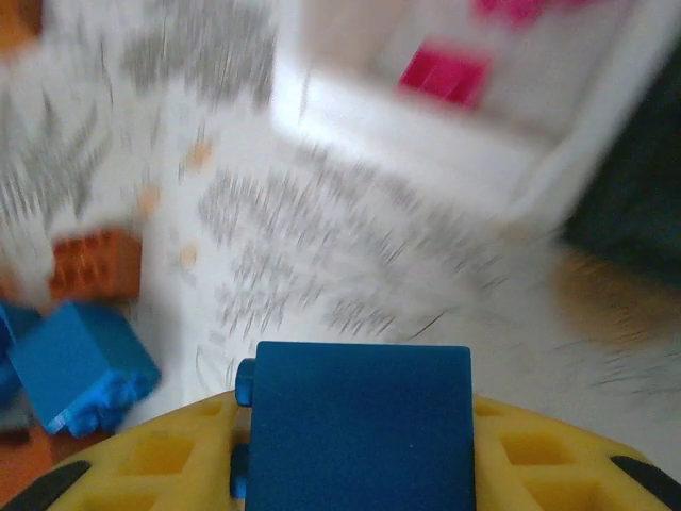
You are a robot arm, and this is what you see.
<question>What depth would a depth sensor at the camera report for the spot at pixel (x=98, y=464)?
(1) 3.4 centimeters
(2) 11.4 centimeters
(3) 6.2 centimeters</question>
<answer>3</answer>
<question>How far from the camera would you say the spot at pixel (x=287, y=145) is?
(1) 12.3 centimeters
(2) 20.6 centimeters</question>
<answer>2</answer>
<question>From the camera, how far is the spot at pixel (x=381, y=234)?
(1) 18.2 centimeters
(2) 37.7 centimeters
(3) 8.8 centimeters</question>
<answer>1</answer>
<question>How far off is the spot at pixel (x=520, y=265) from whoever took this picture?
(1) 31.3 centimeters
(2) 16.7 centimeters</question>
<answer>2</answer>
<question>Roughly how far is the spot at pixel (x=98, y=464) from the spot at pixel (x=287, y=145) in the actual scene?
(1) 16.8 centimeters
(2) 26.3 centimeters</question>
<answer>1</answer>
<question>What depth does the camera see the spot at pixel (x=319, y=194) at?
(1) 19.4 centimeters
(2) 30.5 centimeters
(3) 48.1 centimeters</question>
<answer>1</answer>
<question>How do the spot at pixel (x=271, y=471) and the spot at pixel (x=561, y=78) compare, which is closer to the camera?
(1) the spot at pixel (x=561, y=78)
(2) the spot at pixel (x=271, y=471)</question>
<answer>2</answer>
<question>If you stretched a string from the spot at pixel (x=271, y=471) straight to the spot at pixel (x=319, y=194), how long would it be?
(1) 8.7 centimeters
(2) 3.3 centimeters
(3) 5.3 centimeters
(4) 14.3 centimeters</question>
<answer>4</answer>
